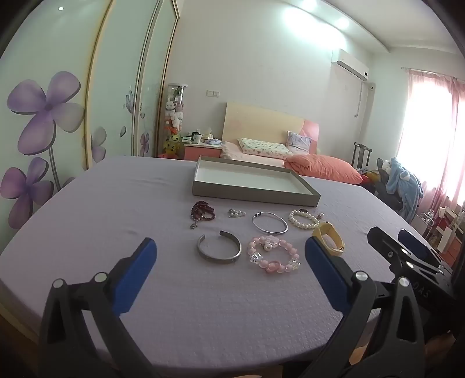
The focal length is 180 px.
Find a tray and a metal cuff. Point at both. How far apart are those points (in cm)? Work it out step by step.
Tray: pixel (200, 190), depth ≈ 39.0 cm
Metal cuff: pixel (219, 246), depth ≈ 26.4 cm
Difference in the image plane ≈ 9.8 cm
Depth difference = 39.0 − 26.4 = 12.6 cm
Total distance = √(difference in the image plane² + depth difference²) = √(9.8² + 12.6²) = 16.0 cm
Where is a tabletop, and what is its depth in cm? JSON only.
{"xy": [116, 203], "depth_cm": 30.5}
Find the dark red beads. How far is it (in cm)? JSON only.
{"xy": [203, 213], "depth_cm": 33.3}
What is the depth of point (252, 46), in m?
1.881
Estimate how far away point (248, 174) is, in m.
0.575
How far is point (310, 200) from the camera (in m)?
0.432
